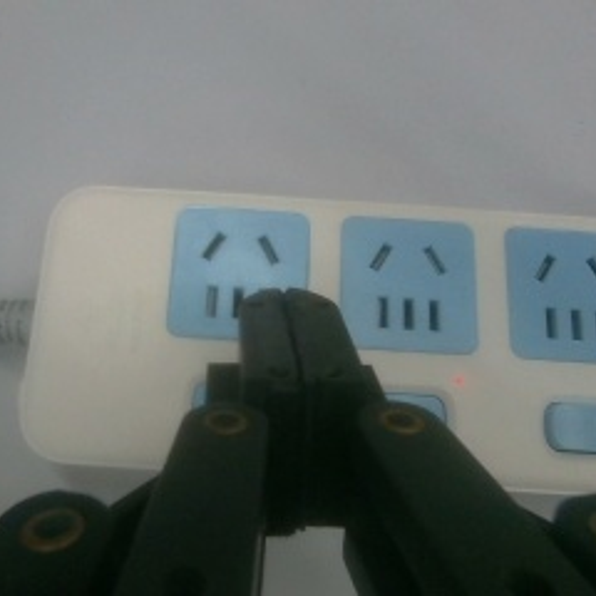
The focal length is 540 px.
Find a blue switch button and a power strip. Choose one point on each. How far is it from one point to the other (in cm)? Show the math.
Blue switch button: at (584, 428), depth ≈ 12.7 cm
Power strip: at (520, 314), depth ≈ 13.4 cm
Gap in the image plane ≈ 2.9 cm
Depth gap = 13.4 − 12.7 = 0.7 cm
Total distance = √(gap in the image plane² + depth gap²) = √(2.9² + 0.7²) = 3.0 cm
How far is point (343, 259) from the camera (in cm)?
13.6
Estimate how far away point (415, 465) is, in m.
0.06
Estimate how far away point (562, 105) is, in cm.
18.3
